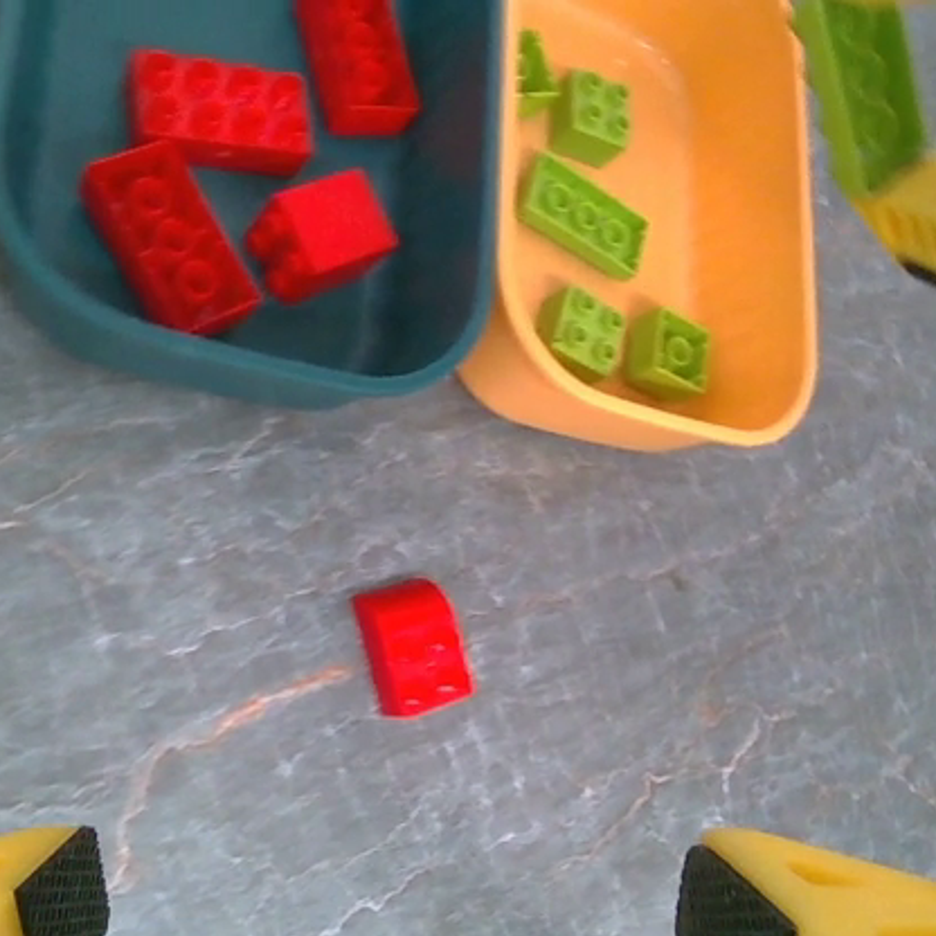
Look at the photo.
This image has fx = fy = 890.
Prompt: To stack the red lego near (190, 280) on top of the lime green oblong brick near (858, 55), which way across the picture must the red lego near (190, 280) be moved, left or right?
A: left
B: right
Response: B: right

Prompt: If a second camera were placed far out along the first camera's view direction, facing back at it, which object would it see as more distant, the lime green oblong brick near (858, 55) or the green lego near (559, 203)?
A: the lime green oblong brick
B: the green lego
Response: A: the lime green oblong brick

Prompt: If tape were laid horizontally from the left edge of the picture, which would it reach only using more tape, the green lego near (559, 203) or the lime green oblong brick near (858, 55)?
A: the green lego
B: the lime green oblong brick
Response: B: the lime green oblong brick

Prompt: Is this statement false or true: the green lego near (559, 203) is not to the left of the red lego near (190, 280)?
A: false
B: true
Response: B: true

